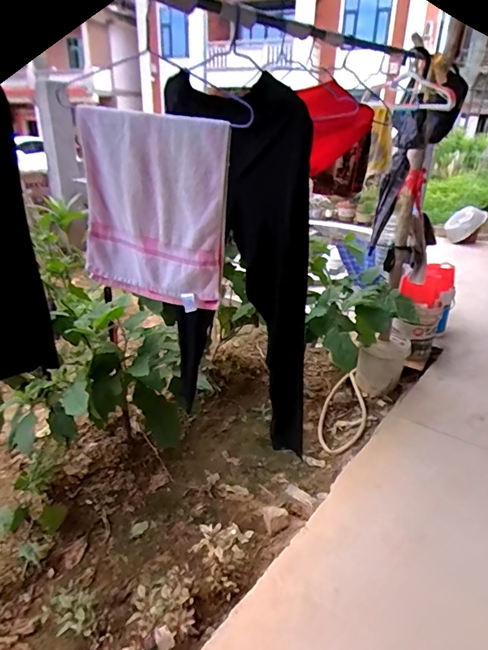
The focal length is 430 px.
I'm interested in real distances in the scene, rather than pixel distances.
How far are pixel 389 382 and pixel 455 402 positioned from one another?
1.150 ft

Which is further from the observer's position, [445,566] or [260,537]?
[260,537]

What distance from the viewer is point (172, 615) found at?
1.321 m

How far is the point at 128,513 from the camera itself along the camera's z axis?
182.5 cm

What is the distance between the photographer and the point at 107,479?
1938mm

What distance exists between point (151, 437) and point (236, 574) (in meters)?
0.782

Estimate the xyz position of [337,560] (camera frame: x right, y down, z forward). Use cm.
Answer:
(31.0, 78.3, 144.4)

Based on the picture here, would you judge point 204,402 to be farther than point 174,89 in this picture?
Yes

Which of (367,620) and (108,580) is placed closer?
(367,620)

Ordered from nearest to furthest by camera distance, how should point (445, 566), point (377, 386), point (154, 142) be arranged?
point (154, 142) < point (445, 566) < point (377, 386)

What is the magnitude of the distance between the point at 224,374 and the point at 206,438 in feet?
1.547

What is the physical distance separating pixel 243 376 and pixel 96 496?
1.126 m

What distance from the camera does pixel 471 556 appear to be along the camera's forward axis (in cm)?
142.8

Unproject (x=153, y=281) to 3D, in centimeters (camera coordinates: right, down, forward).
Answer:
(-19.7, -9.5, 95.0)

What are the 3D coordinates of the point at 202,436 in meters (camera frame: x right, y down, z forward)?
(-0.220, 0.590, 2.297)

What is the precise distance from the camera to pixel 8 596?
1451 mm

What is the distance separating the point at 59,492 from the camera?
1751mm

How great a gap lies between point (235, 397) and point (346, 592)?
4.287 ft

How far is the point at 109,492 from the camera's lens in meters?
1.902

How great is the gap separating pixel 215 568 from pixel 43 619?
553mm

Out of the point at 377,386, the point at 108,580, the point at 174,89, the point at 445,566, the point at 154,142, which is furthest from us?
the point at 377,386

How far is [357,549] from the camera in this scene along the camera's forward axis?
1.478 meters

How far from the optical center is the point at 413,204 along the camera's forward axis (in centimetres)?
226.1
